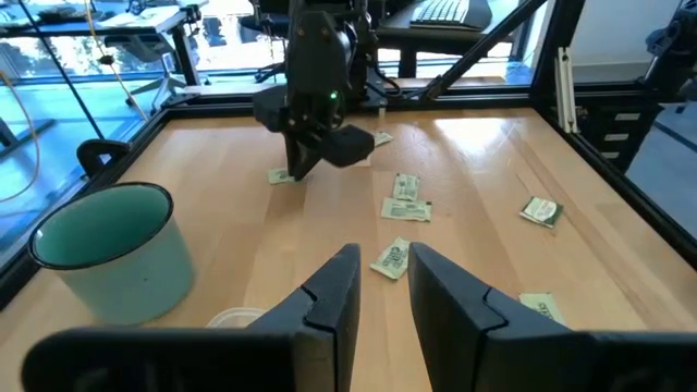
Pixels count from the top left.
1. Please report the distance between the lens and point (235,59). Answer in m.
About 2.993 m.
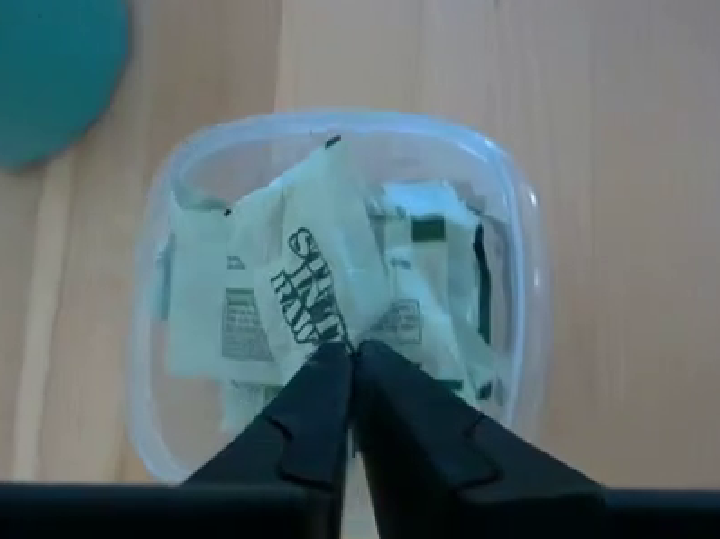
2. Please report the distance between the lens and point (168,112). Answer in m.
About 0.198 m.
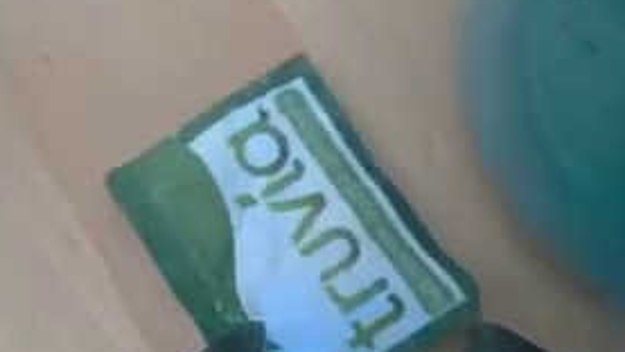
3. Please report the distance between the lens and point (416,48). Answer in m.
About 0.115 m.
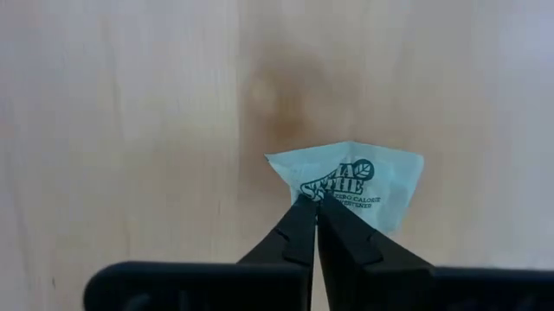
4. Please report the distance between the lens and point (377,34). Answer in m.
About 0.109 m.
